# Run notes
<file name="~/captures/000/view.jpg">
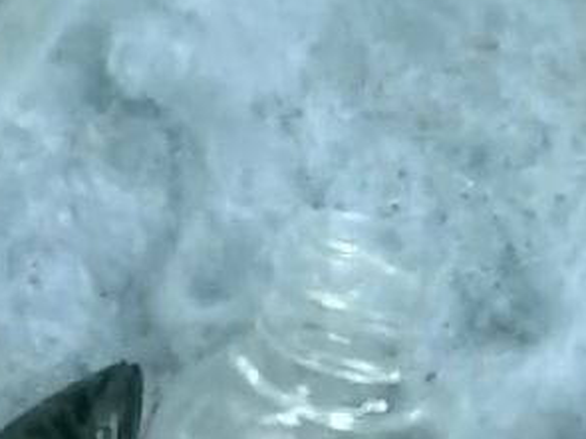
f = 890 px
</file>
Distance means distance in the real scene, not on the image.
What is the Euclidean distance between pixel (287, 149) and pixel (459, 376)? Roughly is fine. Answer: 4 centimeters
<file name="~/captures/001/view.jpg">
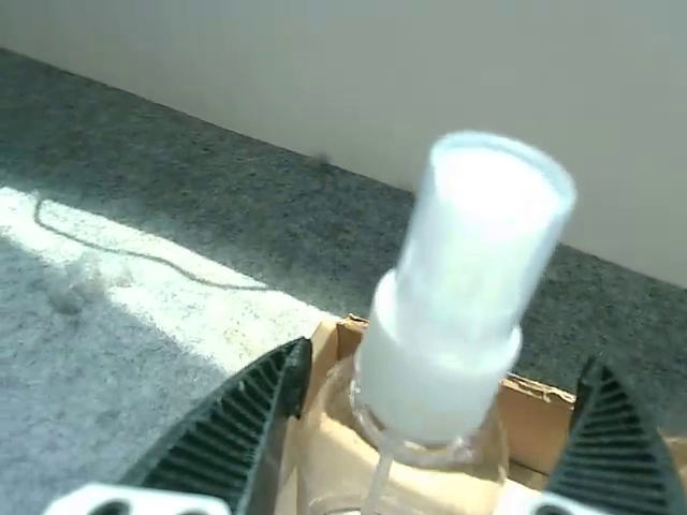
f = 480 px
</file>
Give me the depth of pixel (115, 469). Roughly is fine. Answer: 17 centimeters
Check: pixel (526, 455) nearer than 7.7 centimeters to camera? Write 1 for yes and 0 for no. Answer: 0
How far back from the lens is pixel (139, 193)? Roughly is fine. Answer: 29 centimeters
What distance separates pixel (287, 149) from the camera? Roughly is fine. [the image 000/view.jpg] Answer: 11 centimeters
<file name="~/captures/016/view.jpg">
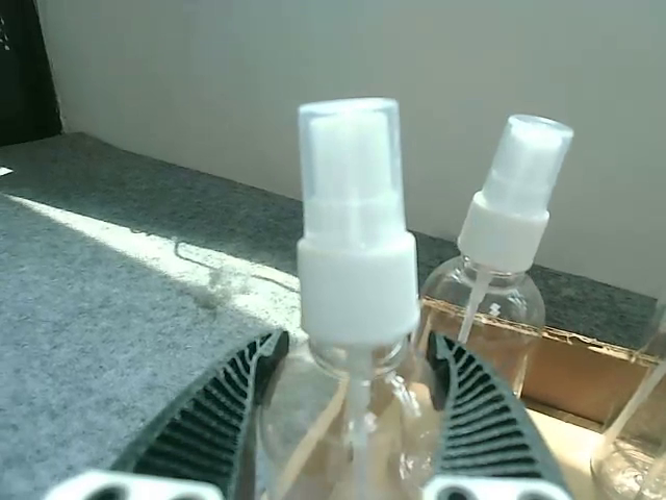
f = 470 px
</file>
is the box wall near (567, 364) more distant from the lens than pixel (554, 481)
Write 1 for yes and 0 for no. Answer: 1
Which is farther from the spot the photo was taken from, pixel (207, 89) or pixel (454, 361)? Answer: Pixel (207, 89)
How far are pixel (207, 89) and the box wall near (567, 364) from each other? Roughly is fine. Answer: 40 centimeters
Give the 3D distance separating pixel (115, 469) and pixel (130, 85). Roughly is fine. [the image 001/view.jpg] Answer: 31 centimeters
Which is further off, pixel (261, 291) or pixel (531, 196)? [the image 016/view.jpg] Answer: Pixel (261, 291)
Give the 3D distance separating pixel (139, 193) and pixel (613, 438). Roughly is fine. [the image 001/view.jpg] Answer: 27 centimeters
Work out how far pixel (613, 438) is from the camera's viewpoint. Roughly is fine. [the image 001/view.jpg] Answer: 9 centimeters
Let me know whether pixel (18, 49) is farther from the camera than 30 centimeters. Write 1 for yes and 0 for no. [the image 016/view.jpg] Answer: 1
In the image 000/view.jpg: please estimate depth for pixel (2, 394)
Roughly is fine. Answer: 12 centimeters
